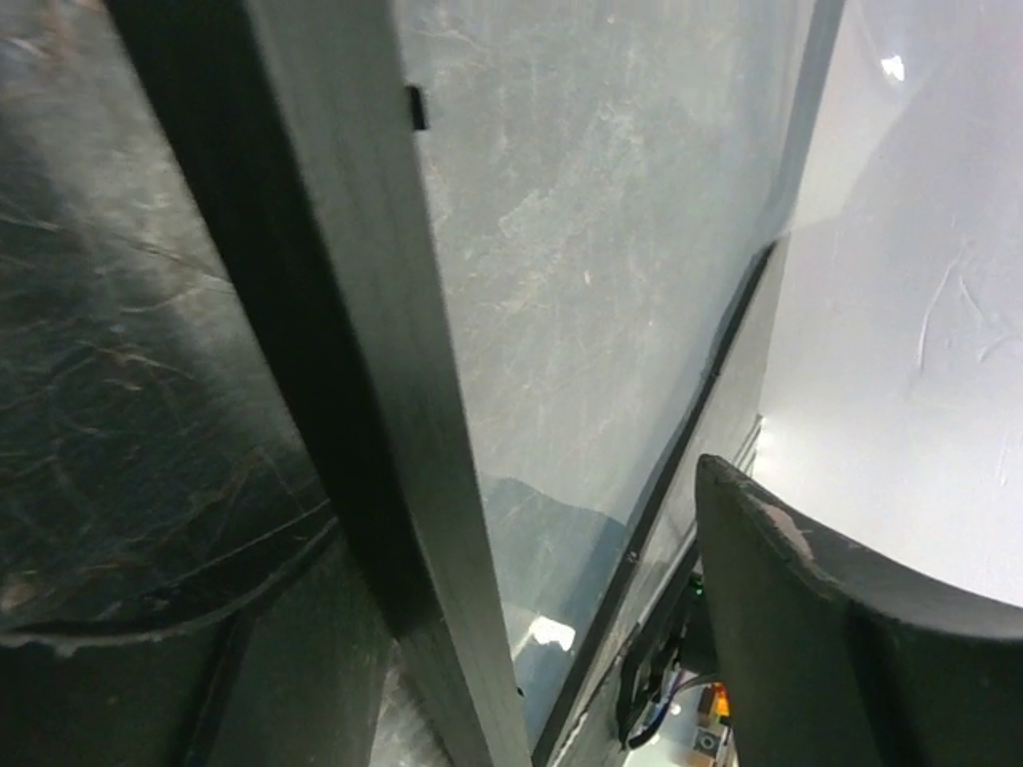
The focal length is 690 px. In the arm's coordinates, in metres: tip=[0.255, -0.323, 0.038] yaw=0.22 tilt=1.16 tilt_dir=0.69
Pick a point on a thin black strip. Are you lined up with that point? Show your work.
Thin black strip: at (269, 72)
Going straight down, the gripper lands at: (432, 440)
Error right in the image ≈ -0.063 m
Error up in the image ≈ 0.081 m
Image right, in the arm's axes = (cos(yaw), sin(yaw)) = (cos(0.22), sin(0.22)) = (0.976, 0.218)
Image up, in the arm's axes = (-sin(yaw), cos(yaw)) = (-0.218, 0.976)
Move = error right × image right + error up × image up = -0.063 × (0.976, 0.218) + 0.081 × (-0.218, 0.976) = (-0.079, 0.065) m
Goal = tip + move = (0.255, -0.323) + (-0.079, 0.065) = (0.176, -0.258) m
Distance to move = √((-0.079)² + 0.065²) = 0.102 m
Lined up (within 0.02 m)? 0.102 ≥ 0.02, so no
